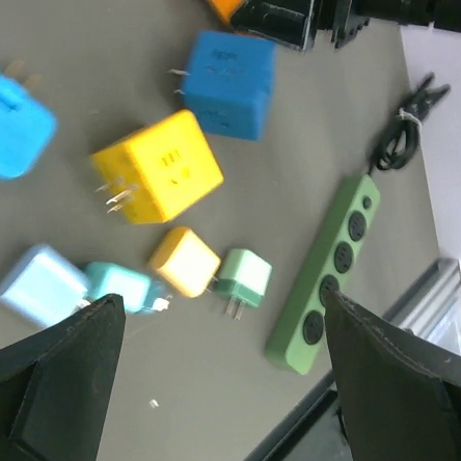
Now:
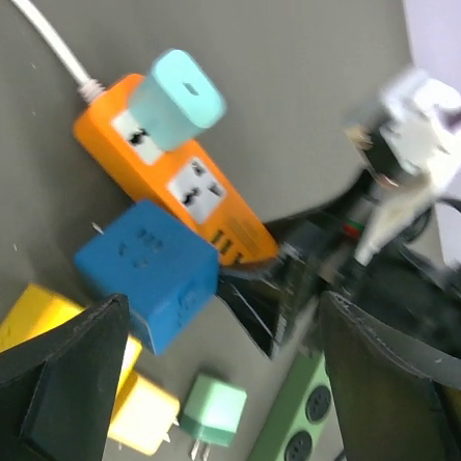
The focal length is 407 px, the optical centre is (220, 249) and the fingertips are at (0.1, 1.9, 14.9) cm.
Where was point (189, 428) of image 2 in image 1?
[225, 288]
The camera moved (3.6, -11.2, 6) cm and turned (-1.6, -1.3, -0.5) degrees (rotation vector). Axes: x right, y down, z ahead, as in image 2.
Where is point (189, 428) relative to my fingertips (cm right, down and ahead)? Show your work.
Same point in image 1: (225, 288)
Lens distortion: small
Corrected for the turn = (225, 288) rotated by (1.6, 1.3, 0.5) degrees = (234, 277)
Shift in y = 277 - 428 = -151 px
Pixels from centre = 277 - 249 = 28 px
Depth = (focal length * move down - pixels from centre * move ahead) / shift = (407 * (-11.2) - 28 * 6) / (-151) = (-4558.4 - 168) / (-151) = -4726.4 / (-151) = 31.3 cm
Right of the camera = (x - centre x) * depth / focal length = (189 - 220) * 31.3 / 407 = -2.4 cm
Down from the camera = (y - centre y) * depth / focal length = (428 - 249) * 31.3 / 407 = 13.8 cm
From the fingertips = (right, down, depth) - fingertips = (-2.4, 13.8, 31.3) - (0.1, 1.9, 14.9) = (-2.5, 11.9, 16.4) cm
Between the fingers? no
